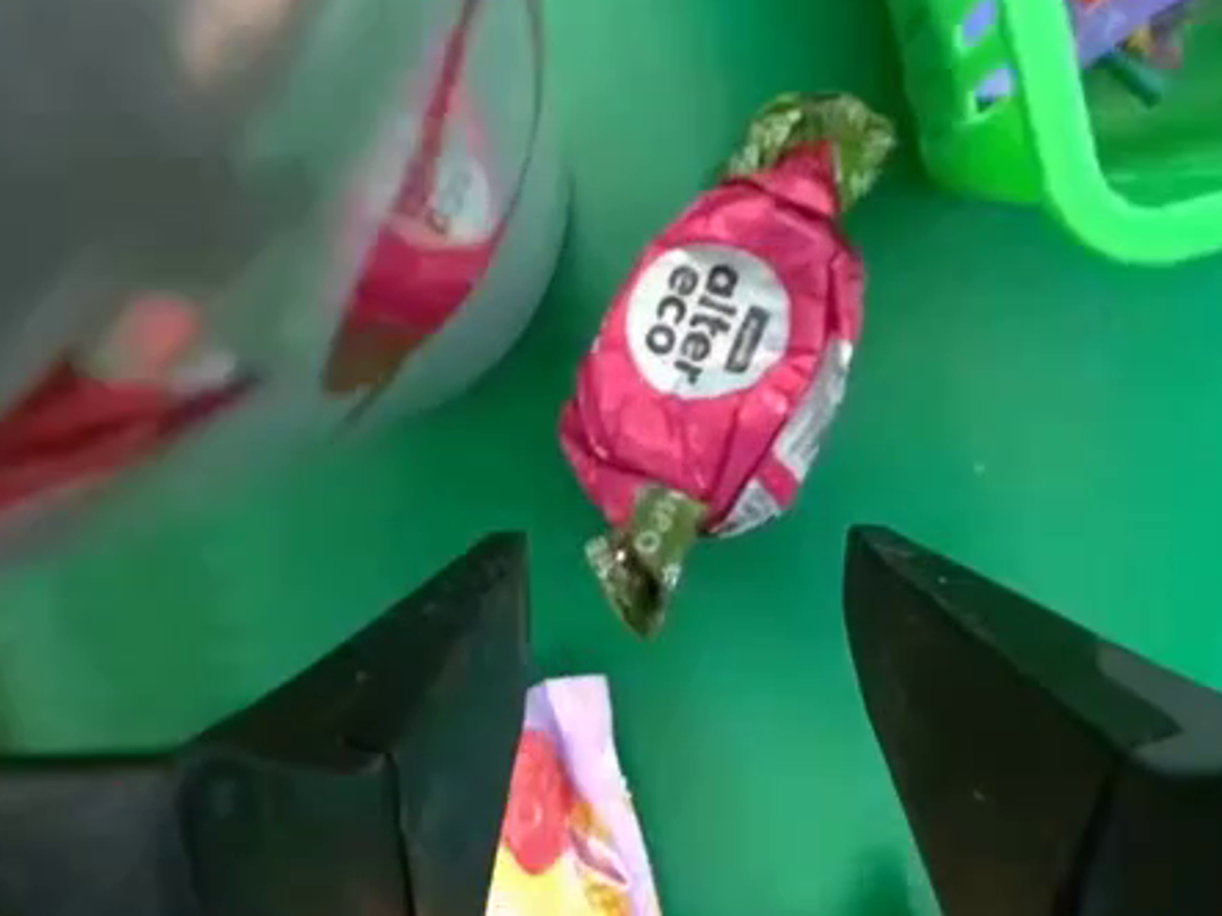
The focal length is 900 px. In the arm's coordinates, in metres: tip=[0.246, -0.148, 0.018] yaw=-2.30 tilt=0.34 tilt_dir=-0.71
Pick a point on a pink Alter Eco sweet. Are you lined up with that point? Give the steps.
Pink Alter Eco sweet: pixel (715, 351)
Where the gripper would land: (678, 582)
Gap right in the picture ≈ 0.005 m
Gap up in the picture ≈ 0.029 m
Picture right, in the arm's axes = (cos(yaw), sin(yaw)) = (cos(-2.30), sin(-2.30)) = (-0.666, -0.746)
Picture up, in the arm's axes = (-sin(yaw), cos(yaw)) = (0.746, -0.666)
Move = gap right · picture right + gap up · picture up = 0.005 · (-0.666, -0.746) + 0.029 · (0.746, -0.666) = (0.018, -0.023) m
Goal = tip + move = (0.246, -0.148) + (0.018, -0.023) = (0.264, -0.171) m
Distance to move = √(0.018² + (-0.023)²) = 0.029 m
Lined up (within 0.02 m)? 0.029 ≥ 0.02, so no
